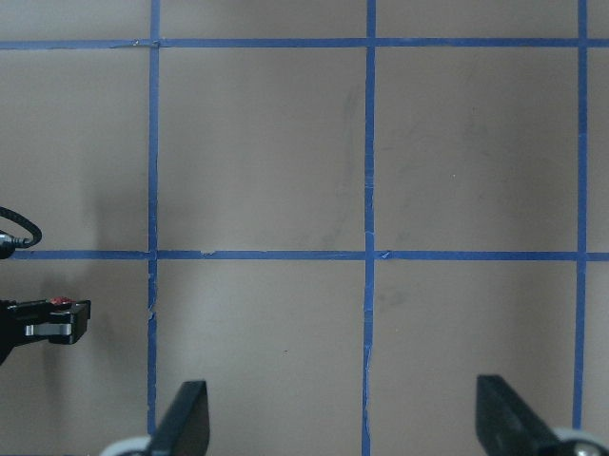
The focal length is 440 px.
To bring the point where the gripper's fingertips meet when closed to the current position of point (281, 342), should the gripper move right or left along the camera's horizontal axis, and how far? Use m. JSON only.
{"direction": "left", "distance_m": 0.040}

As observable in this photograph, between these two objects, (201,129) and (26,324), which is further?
(201,129)

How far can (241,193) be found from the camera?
1.625ft

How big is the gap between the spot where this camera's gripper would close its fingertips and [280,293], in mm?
339

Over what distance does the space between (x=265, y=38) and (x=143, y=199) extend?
0.226m

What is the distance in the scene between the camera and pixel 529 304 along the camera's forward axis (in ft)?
1.621

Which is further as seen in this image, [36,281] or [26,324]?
[36,281]

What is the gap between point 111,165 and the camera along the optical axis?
0.496m

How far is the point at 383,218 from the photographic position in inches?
19.46

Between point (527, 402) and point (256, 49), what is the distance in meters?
0.500

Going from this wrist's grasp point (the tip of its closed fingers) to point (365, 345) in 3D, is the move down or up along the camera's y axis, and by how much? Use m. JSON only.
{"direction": "down", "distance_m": 0.073}

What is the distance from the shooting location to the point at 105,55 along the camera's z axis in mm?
494

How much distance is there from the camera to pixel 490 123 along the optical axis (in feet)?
1.611

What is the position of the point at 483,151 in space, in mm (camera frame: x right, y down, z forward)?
(198, -87, 492)

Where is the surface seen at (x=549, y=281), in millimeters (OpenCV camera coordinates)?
(273, 58, 494)

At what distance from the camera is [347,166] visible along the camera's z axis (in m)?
0.494

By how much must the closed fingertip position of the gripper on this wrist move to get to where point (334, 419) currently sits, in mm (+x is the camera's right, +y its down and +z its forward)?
(20, 157, 338)

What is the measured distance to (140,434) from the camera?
0.500 m

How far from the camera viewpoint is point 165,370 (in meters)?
0.499

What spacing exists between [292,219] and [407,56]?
22.3cm

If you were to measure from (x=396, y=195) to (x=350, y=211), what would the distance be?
0.054m

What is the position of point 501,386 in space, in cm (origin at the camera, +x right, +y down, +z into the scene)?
(6.0, 4.8, 13.5)

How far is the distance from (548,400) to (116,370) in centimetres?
48.9

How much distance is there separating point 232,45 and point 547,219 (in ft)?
1.320

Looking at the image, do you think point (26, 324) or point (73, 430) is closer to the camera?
point (26, 324)
